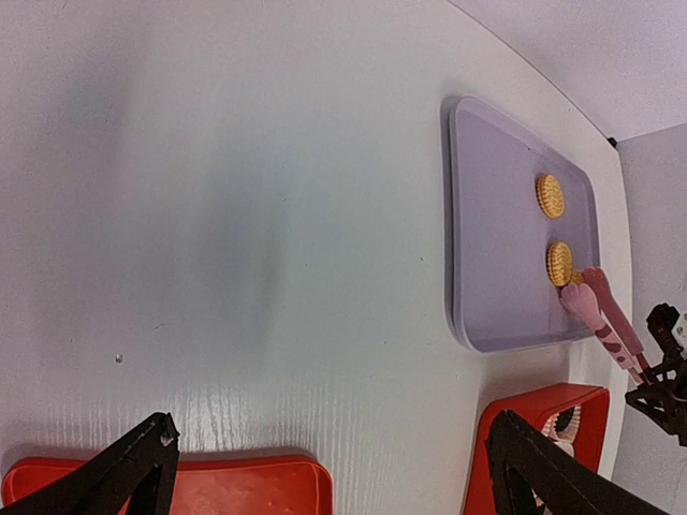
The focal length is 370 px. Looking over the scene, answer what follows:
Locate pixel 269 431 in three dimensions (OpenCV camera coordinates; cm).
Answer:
(-3.5, 10.1, 18.6)

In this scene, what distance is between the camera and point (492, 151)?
311 millimetres

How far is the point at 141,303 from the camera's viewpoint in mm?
162

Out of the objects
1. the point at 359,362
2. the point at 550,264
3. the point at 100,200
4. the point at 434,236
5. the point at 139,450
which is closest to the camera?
the point at 139,450

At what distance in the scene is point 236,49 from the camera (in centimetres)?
20.1

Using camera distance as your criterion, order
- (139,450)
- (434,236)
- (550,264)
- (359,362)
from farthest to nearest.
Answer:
(550,264) > (434,236) > (359,362) > (139,450)

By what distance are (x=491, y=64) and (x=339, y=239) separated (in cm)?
29.1

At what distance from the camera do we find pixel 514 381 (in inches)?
11.76

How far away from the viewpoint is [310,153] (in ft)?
0.72

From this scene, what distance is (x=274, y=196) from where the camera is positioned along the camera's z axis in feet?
0.67

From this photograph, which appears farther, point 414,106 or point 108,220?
point 414,106

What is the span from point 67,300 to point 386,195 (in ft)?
0.67

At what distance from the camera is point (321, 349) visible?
0.21m

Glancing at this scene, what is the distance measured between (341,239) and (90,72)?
0.18m

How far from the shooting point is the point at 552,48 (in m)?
0.38

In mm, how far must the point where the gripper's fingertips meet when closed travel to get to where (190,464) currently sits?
116

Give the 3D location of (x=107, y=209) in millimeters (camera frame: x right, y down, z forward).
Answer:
(-113, -21, 158)

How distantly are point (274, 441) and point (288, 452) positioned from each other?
1.2 centimetres

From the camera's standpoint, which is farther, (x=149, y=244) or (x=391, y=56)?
(x=391, y=56)

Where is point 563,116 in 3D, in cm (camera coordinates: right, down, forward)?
(33.1, -19.4, 42.9)

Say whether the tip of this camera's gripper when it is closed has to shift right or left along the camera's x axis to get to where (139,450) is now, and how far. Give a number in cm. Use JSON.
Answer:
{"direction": "left", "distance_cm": 4.8}

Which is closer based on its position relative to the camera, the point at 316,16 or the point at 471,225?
the point at 316,16

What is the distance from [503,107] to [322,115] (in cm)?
23.0

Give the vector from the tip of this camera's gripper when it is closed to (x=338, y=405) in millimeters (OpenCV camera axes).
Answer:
(4, 41, 116)

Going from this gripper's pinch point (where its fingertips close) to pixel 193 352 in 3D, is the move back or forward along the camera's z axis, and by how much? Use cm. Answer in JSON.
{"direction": "forward", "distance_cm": 8.0}

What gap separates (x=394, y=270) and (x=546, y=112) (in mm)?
348

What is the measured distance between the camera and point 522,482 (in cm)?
7.6
